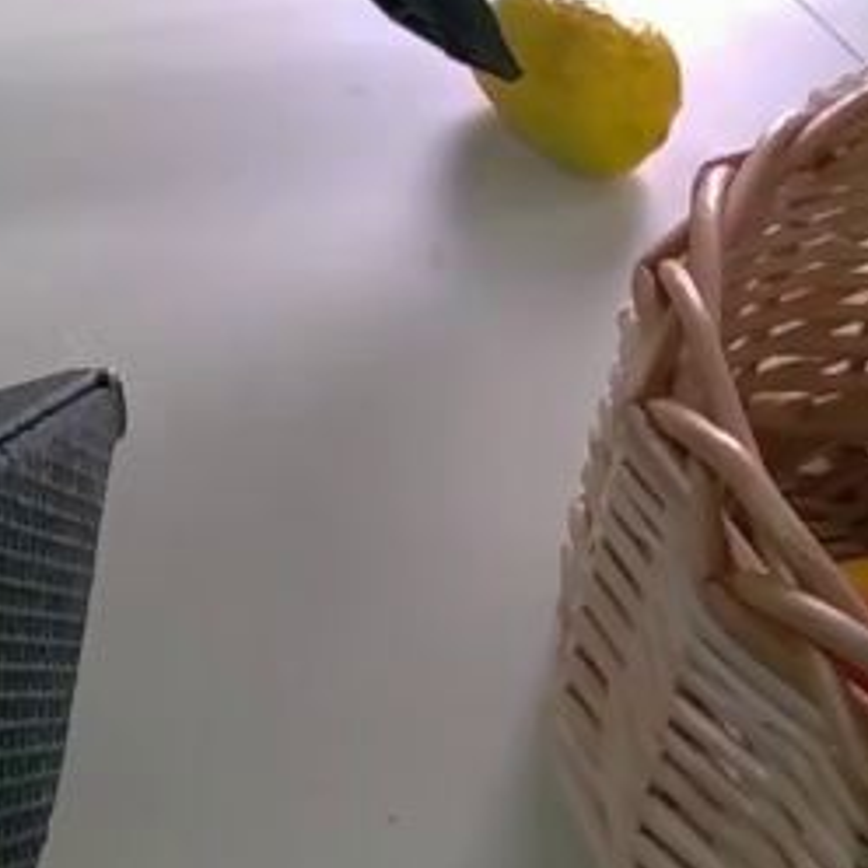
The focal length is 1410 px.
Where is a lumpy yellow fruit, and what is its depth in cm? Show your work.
Location: (596, 96)
Edge pixels: (515, 55), (670, 121)
Size in the image = √((670 − 515)² + (121 − 55)²) = 168 px
Physical size ≈ 4.9 cm
Distance from the camera = focal length × physical size ÷ size in the image = 1410 × 4.9 ÷ 168 = 41.1 cm
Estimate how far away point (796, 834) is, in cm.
17.4
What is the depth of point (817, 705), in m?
0.160
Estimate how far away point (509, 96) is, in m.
0.416
